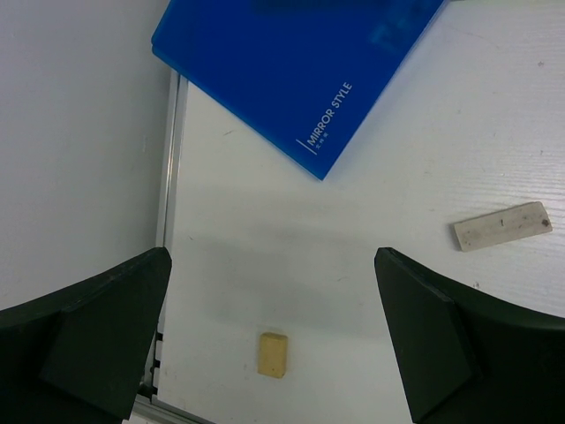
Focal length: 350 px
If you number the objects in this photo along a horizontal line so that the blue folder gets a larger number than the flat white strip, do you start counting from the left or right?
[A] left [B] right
B
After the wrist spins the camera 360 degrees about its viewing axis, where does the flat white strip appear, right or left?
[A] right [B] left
A
